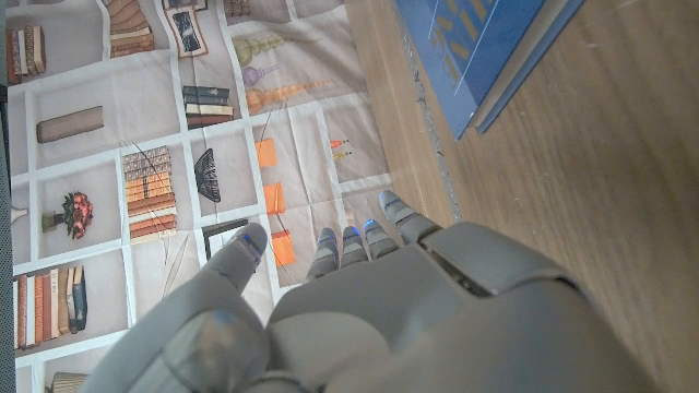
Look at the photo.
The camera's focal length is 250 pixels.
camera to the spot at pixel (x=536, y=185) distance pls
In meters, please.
0.146 meters
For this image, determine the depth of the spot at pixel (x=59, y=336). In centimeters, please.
49.0 centimeters
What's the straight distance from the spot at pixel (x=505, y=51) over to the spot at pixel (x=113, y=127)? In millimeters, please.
745 millimeters
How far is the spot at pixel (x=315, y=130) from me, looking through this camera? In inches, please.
21.1 inches
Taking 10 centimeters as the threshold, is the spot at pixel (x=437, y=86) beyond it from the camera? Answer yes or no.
yes
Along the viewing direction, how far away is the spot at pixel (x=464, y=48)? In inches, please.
5.7 inches
